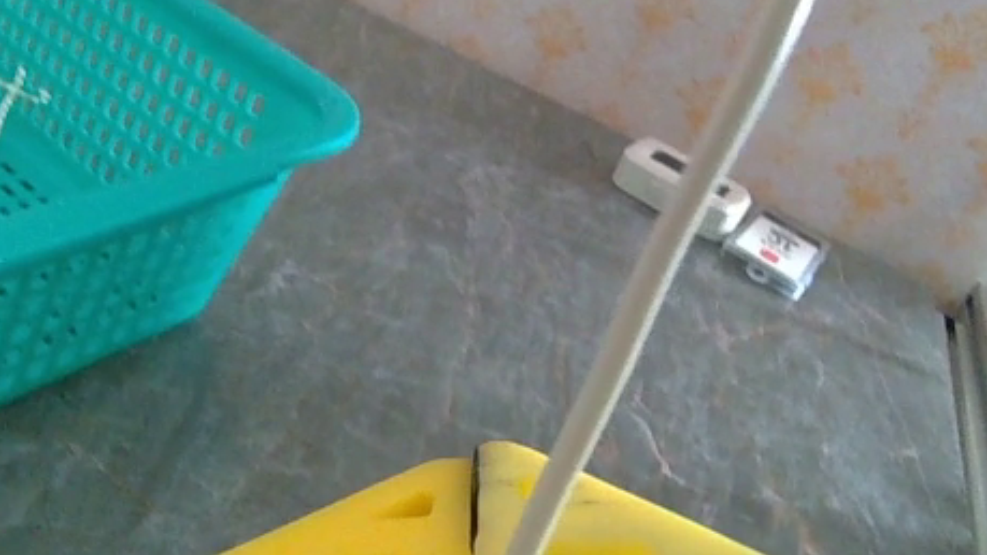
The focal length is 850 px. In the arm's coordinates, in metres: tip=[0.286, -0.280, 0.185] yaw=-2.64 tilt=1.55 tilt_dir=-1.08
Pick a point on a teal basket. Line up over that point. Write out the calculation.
Teal basket: at (127, 222)
Spot straight below the gripper: below the picture
Offset right in the picture ≈ -0.079 m
Offset up in the picture ≈ 0.123 m
Picture right, in the arm's axes = (cos(yaw), sin(yaw)) = (cos(-2.64), sin(-2.64)) = (-0.877, -0.481)
Picture up, in the arm's axes = (-sin(yaw), cos(yaw)) = (0.481, -0.877)
Move = offset right × picture right + offset up × picture up = -0.079 × (-0.877, -0.481) + 0.123 × (0.481, -0.877) = (0.128, -0.070) m
New position = tip + move = (0.286, -0.280) + (0.128, -0.070) = (0.414, -0.350) m
Length of the move = √(0.128² + (-0.070)²) = 0.146 m
Lined up already (within 0.02 m)? 0.146 ≥ 0.02, so no
